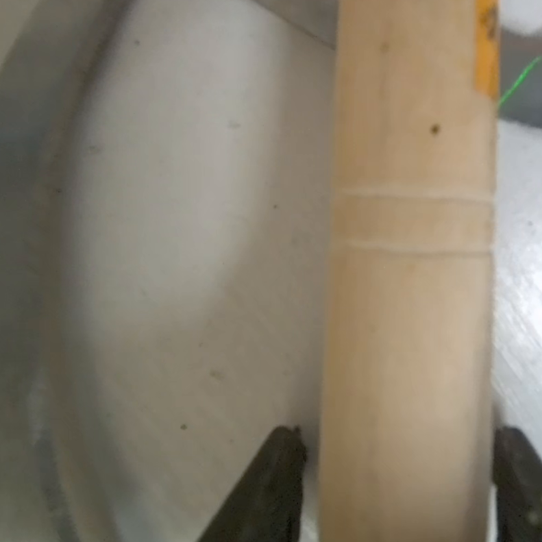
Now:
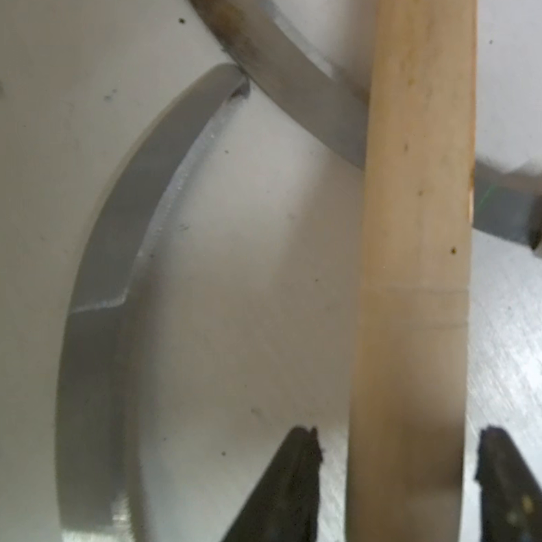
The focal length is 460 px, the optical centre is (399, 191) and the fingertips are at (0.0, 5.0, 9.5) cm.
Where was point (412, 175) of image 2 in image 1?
[373, 22]
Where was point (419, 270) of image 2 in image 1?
[385, 164]
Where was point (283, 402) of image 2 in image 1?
[250, 362]
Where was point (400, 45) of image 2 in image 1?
out of view
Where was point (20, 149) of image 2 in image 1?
out of view
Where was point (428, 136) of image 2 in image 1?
out of view
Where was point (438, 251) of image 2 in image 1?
[413, 133]
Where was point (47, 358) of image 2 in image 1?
out of view
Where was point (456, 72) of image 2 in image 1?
out of view
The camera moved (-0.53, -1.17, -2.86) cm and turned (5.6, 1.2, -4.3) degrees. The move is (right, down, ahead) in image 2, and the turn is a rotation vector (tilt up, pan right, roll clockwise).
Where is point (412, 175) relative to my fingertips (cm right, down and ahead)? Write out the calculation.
In image 1: (373, 22)
Lens distortion: small
With the camera's turn undone = (373, 22) rotated by (-5.6, -1.2, 4.3) degrees = (375, 69)
Parallax in y = 69 - 175 = -106 px
Pixels from centre = 69 - 191 = -122 px
Depth = (focal length * move down - pixels from centre * move ahead) / parallax = (460 * (-1.17) - (-122) * (-2.86)) / (-106) = (-538.2 - 348.92) / (-106) = -887.12 / (-106) = 8.4 cm
Right of the camera = (x - centre x) * depth / focal length = (412 - 399) * 8.4 / 460 = 0.2 cm
Down from the camera = (y - centre y) * depth / focal length = (175 - 191) * 8.4 / 460 = -0.3 cm
From the fingertips = (right, down, depth) - fingertips = (0.2, -0.3, 8.4) - (0.0, 5.0, 9.5) = (0.2, -5.3, -1.1) cm
Is that point where the fingertips would close? no
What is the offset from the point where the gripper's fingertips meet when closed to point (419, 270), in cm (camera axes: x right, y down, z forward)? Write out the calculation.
In image 1: (385, 164)
Lens distortion: small, but non-square pixels can throw off triangulation
Depth by eye: about 8.9 cm
Right of the camera = (x - centre x) * depth / focal length = (419 - 399) * 8.9 / 460 = 0.4 cm
Down from the camera = (y - centre y) * depth / focal length = (270 - 191) * 8.9 / 460 = 1.5 cm
From the fingertips = (right, down, depth) - fingertips = (0.4, 1.5, 8.9) - (0.0, 5.0, 9.5) = (0.4, -3.5, -0.6) cm
Is that point where the fingertips would close? no
